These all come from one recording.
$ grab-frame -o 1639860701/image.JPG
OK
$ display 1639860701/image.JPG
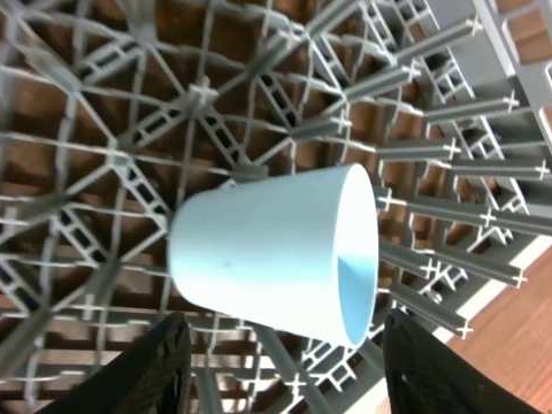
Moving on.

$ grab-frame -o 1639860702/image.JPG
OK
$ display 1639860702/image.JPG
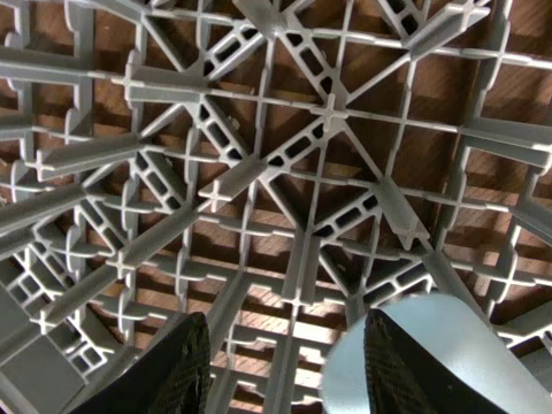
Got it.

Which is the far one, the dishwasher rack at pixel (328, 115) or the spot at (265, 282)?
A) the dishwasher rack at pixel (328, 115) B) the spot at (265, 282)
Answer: B
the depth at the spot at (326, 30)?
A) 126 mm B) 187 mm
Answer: B
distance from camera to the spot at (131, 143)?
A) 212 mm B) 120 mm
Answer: A
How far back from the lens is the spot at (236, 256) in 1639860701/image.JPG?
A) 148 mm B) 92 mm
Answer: A
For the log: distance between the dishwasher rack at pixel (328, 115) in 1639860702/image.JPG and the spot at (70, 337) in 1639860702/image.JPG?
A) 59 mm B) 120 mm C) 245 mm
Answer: C
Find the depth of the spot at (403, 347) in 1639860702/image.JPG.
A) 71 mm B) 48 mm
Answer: A
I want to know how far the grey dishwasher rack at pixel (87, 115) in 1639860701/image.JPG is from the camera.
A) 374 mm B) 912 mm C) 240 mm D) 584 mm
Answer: C
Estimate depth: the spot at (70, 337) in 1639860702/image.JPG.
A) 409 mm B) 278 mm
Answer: B
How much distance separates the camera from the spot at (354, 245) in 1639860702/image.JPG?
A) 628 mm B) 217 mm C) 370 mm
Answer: B
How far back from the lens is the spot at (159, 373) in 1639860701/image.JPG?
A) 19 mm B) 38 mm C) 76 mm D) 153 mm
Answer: C
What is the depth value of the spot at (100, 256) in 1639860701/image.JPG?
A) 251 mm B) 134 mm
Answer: A
